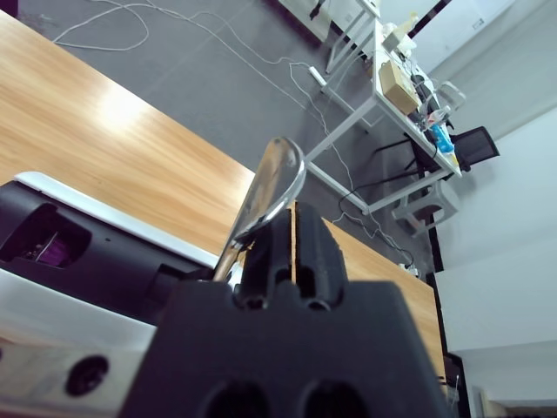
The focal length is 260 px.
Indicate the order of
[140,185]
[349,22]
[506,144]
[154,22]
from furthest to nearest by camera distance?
[349,22], [506,144], [154,22], [140,185]

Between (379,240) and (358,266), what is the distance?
5.172 ft

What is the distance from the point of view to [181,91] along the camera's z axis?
1.544m

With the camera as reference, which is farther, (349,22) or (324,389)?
(349,22)

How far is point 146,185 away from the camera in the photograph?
0.424 m

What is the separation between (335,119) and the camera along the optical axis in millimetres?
2561

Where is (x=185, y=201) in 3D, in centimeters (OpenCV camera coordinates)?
(-17.6, -3.4, 45.3)

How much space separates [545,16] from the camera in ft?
9.203

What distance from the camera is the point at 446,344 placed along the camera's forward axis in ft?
6.532

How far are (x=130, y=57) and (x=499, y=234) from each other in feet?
9.865

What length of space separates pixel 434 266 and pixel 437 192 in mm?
755

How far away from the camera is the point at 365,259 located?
2.239 feet

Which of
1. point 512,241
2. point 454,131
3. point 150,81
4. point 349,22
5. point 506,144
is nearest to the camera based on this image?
point 150,81

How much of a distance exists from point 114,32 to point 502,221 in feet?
10.400

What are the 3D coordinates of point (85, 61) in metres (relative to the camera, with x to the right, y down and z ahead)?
(-0.995, -0.795, 1.255)

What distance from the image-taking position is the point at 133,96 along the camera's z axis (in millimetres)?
479

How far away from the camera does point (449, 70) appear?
11.577 ft

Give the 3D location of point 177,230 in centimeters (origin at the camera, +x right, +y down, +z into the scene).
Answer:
(-17.8, 1.5, 42.3)

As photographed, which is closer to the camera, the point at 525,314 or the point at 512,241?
the point at 525,314

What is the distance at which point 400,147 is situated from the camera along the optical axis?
129.85 inches

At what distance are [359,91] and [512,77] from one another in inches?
67.05

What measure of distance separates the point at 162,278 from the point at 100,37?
5.984ft

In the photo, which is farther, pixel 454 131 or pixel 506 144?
pixel 454 131
